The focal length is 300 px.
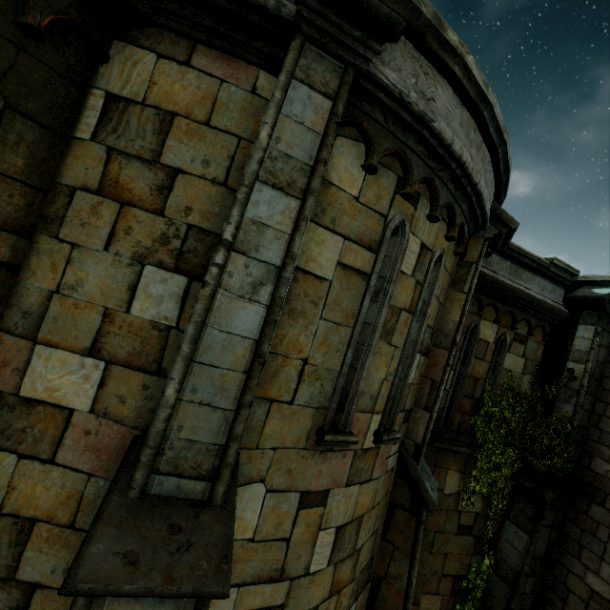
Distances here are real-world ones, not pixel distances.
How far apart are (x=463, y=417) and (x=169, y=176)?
755cm

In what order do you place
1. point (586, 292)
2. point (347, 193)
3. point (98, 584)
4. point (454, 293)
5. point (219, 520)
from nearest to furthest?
point (98, 584) → point (219, 520) → point (347, 193) → point (454, 293) → point (586, 292)

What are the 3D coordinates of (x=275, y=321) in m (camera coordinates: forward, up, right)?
(2.52, -0.14, -0.24)

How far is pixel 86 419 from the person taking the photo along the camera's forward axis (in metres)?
2.52

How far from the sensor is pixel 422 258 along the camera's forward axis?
12.5ft

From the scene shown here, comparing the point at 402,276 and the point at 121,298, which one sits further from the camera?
the point at 402,276

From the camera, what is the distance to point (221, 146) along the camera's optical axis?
2.66 metres

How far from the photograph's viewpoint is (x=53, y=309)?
251 centimetres

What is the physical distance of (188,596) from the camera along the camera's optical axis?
206cm

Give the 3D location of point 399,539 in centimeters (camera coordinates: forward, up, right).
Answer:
(462, -356, 144)

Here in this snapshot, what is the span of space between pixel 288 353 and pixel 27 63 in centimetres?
302

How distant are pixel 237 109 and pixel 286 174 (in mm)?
804

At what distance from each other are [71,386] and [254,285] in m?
1.73

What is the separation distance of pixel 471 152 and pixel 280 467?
414 centimetres

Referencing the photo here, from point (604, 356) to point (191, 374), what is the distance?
29.5 feet

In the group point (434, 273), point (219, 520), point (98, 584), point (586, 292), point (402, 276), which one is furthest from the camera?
point (586, 292)

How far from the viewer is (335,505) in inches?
137

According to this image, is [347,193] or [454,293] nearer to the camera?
[347,193]

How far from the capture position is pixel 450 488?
6871mm

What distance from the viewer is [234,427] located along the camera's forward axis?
8.06 ft

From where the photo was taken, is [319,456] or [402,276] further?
[402,276]

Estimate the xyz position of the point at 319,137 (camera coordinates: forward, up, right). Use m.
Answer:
(2.57, 1.41, 0.12)

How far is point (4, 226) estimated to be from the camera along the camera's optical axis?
2369mm
